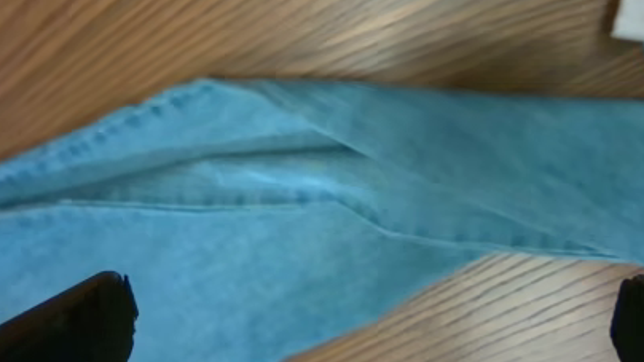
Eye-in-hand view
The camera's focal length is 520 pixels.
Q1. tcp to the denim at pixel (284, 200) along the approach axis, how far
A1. About 22.6 cm

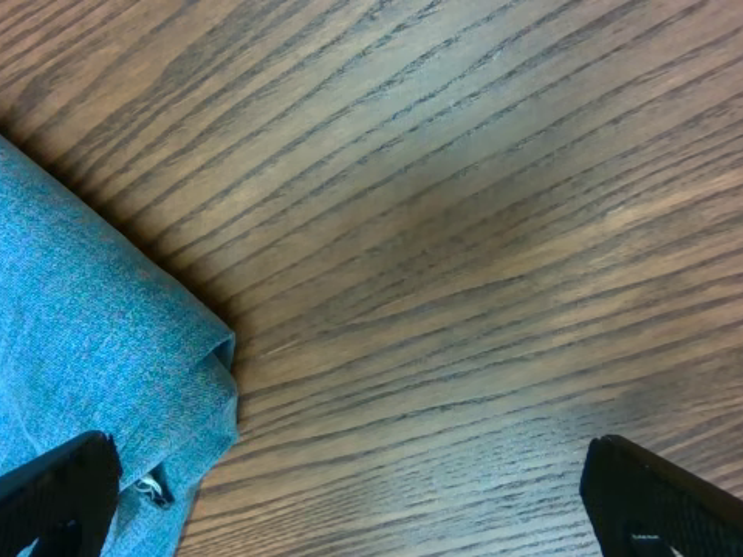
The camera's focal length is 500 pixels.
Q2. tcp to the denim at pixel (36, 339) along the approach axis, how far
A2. About 6.0 cm

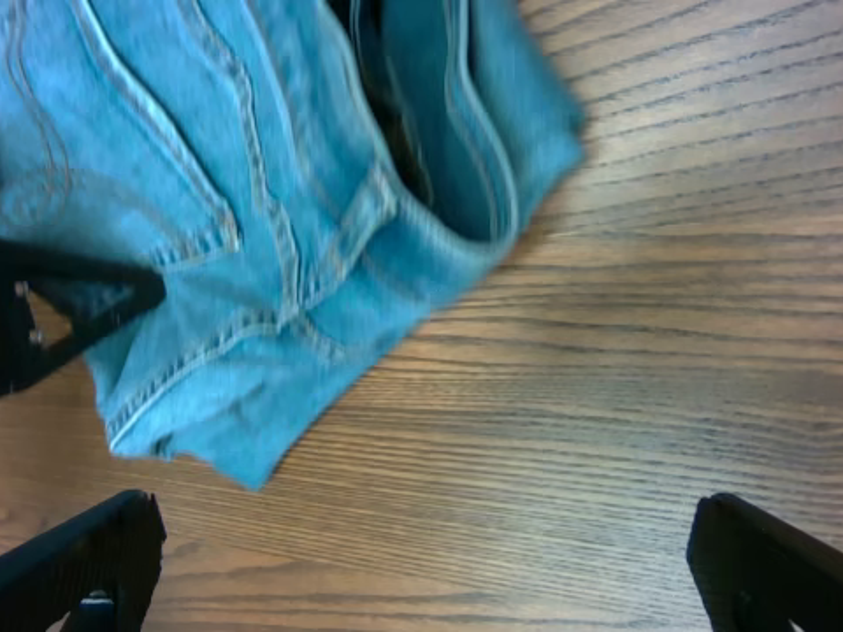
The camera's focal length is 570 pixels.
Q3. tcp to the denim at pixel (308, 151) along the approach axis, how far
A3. About 17.4 cm

